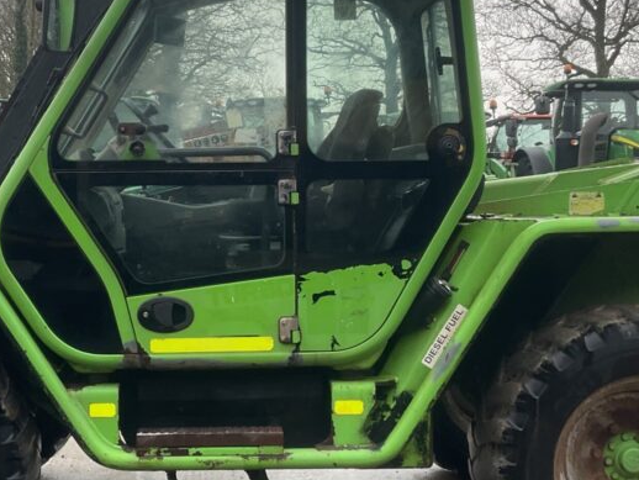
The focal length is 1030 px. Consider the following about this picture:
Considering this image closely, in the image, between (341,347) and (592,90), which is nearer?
(341,347)

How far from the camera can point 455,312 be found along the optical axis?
138 inches

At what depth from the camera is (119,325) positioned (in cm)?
344

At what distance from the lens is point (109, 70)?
11.2ft

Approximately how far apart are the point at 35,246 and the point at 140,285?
376 millimetres

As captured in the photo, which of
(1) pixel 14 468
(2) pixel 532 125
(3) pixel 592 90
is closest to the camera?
(1) pixel 14 468

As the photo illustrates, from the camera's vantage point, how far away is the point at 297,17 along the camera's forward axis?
11.5 ft

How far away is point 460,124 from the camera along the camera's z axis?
361 centimetres

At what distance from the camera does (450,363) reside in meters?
3.45

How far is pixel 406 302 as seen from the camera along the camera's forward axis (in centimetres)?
356

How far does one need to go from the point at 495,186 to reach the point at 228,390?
1.57m

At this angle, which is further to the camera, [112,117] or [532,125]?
[532,125]

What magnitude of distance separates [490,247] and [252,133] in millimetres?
891

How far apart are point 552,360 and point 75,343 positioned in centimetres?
159

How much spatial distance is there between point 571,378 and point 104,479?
2.52 m

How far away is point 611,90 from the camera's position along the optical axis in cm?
1539

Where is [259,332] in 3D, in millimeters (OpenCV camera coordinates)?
(-205, 314, 3499)

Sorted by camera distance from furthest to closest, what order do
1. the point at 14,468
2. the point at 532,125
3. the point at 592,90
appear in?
the point at 532,125
the point at 592,90
the point at 14,468

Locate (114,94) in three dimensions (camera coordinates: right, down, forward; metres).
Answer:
(-0.69, -0.49, 3.42)

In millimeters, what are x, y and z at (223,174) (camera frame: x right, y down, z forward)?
(-322, -220, 3448)

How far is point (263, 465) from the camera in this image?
336cm

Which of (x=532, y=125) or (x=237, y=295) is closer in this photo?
(x=237, y=295)

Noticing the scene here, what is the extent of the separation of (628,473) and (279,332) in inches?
51.0
